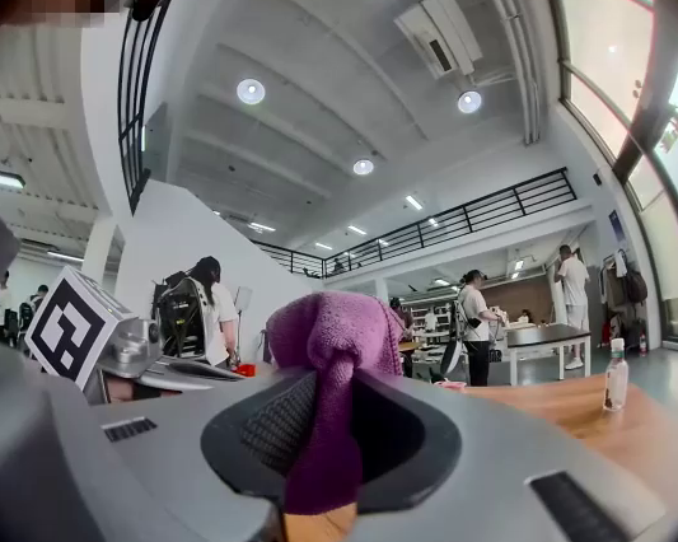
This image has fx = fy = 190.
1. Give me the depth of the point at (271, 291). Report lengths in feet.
About 12.8 feet.
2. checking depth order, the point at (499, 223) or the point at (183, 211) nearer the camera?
The point at (183, 211).
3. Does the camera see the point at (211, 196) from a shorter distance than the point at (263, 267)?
No.
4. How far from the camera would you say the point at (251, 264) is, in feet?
About 12.1 feet.
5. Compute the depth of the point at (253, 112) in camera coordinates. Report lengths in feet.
About 12.8 feet.
